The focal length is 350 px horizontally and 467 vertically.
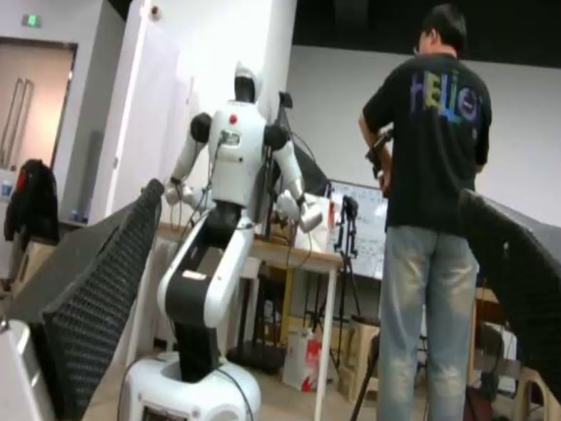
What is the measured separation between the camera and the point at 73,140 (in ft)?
14.157

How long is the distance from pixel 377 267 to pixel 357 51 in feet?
6.557

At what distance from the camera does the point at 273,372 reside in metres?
2.474

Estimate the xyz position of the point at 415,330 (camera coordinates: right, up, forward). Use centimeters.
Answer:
(50.1, -33.4, 128.0)

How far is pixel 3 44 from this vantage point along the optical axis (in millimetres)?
4758

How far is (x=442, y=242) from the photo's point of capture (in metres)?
1.258

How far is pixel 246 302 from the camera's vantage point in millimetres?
2606

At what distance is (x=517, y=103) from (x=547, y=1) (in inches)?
35.72

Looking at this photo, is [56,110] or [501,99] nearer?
[501,99]

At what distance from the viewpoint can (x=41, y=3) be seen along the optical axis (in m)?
4.666

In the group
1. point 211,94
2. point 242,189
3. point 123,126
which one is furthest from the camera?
point 211,94

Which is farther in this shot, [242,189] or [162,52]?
[162,52]

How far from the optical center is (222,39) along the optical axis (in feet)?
9.408

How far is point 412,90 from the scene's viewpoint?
137.9 centimetres

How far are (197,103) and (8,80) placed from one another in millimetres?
3570

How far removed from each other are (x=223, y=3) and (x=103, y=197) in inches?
64.29

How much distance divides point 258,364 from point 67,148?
3.401 m

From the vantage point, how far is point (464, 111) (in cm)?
131.2

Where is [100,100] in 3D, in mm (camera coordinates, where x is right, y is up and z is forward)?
(-2421, 1110, 4693)

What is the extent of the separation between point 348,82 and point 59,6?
12.786ft

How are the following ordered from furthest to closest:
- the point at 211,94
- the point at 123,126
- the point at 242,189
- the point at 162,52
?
the point at 211,94 → the point at 162,52 → the point at 123,126 → the point at 242,189

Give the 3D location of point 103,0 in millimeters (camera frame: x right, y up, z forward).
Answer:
(-2317, 2071, 4542)
